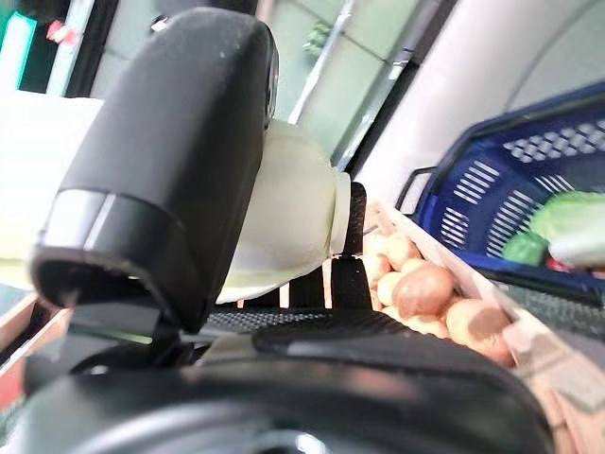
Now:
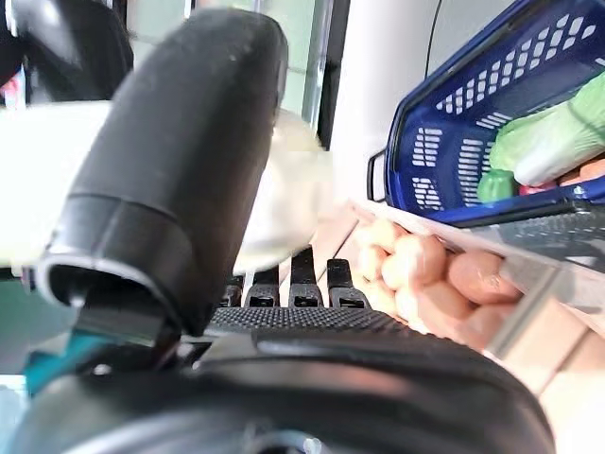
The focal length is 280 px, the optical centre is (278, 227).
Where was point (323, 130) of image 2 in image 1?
[379, 123]
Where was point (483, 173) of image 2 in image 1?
[518, 231]
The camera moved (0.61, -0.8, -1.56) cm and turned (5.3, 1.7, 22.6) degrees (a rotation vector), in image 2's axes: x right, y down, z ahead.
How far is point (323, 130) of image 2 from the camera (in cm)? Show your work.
Match in image 1: (379, 123)
Lens distortion: small
Corrected for the turn = (379, 123) rotated by (-5.3, -1.7, -22.6) degrees = (326, 124)
Shift in y = 124 - 130 = -6 px, too small to triangulate
Estimated depth: about 128.5 cm
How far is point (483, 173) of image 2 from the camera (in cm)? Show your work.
Match in image 1: (518, 231)
Lens distortion: small
Corrected for the turn = (518, 231) rotated by (-5.3, -1.7, -22.6) degrees = (491, 168)
Shift in x = 491 - 483 = 8 px, too small to triangulate
Estimated depth: about 61.6 cm
